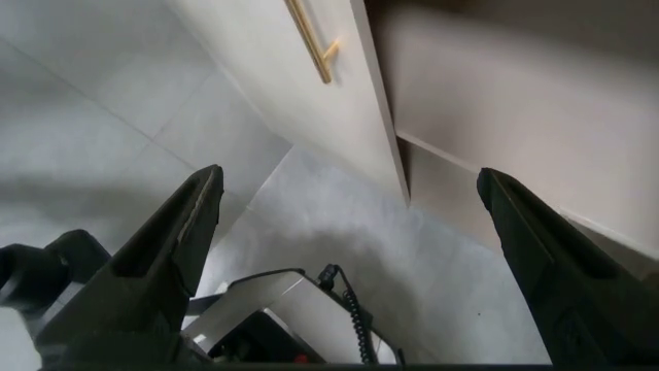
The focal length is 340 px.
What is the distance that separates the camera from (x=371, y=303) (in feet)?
2.740

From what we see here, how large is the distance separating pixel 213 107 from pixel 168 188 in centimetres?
20.9

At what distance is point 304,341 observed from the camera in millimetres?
606

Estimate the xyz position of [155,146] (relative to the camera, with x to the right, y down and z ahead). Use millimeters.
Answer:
(-347, -78, 678)

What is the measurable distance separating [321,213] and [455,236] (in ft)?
1.182

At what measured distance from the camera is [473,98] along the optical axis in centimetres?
50.5

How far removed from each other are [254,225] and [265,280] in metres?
0.384

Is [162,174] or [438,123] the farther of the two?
[162,174]

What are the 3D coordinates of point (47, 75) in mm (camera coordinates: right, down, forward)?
(-417, -163, 498)

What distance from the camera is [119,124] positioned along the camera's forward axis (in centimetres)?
60.7

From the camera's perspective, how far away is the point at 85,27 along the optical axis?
50.0 centimetres

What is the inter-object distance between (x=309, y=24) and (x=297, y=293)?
47.4 centimetres

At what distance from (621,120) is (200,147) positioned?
740 millimetres

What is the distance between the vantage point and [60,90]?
51.8 centimetres

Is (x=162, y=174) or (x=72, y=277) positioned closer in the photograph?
(x=72, y=277)

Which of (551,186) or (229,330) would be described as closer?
(551,186)

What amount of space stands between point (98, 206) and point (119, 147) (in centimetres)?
13.2

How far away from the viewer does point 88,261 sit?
50.8cm

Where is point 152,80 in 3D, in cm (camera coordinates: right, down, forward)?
(-31.8, -19.0, 60.9)

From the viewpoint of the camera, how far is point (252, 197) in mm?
1011

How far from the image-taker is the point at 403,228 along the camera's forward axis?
2.862 ft
